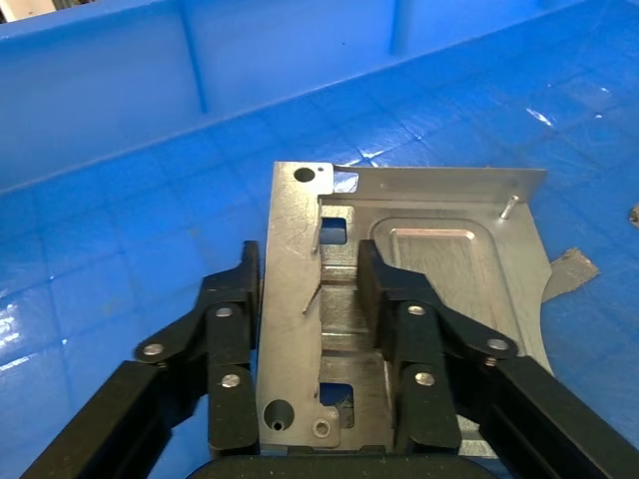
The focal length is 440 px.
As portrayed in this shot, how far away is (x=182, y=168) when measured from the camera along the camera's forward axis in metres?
0.250

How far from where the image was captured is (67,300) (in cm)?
19.5

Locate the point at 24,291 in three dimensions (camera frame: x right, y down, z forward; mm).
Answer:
(-143, 25, 197)

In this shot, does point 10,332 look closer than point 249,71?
Yes

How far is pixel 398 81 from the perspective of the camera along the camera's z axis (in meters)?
0.304

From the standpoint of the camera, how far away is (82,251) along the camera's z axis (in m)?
0.212

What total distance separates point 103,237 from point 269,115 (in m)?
0.129

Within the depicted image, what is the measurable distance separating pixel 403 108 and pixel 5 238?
24.7 cm

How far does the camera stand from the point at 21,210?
22.8 centimetres

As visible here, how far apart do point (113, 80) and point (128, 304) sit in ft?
0.394

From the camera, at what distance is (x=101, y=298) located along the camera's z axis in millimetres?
196

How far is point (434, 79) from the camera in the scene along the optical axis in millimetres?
307

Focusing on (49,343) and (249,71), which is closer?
(49,343)

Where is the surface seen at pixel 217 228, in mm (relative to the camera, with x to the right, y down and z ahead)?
(-54, -6, 225)

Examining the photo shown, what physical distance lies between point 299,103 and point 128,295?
6.56 inches

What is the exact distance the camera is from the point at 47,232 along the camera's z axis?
0.219 m

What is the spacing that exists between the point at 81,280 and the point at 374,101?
209 mm

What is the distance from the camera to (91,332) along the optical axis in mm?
186

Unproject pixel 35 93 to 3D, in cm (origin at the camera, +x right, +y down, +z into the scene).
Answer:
(-14.3, -7.4, 20.6)

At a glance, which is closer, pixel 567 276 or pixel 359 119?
pixel 567 276

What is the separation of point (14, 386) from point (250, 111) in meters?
0.201
